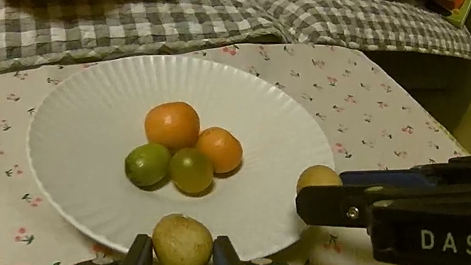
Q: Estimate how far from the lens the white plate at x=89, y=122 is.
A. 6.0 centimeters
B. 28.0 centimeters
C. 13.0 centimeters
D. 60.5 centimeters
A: B
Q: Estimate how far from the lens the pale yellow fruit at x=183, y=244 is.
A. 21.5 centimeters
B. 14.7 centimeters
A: B
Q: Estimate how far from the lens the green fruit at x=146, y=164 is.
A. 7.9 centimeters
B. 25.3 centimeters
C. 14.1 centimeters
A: B
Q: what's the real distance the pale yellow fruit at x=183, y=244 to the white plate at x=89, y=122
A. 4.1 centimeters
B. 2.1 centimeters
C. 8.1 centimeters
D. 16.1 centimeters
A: D
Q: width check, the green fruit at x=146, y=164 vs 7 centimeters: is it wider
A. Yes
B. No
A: B
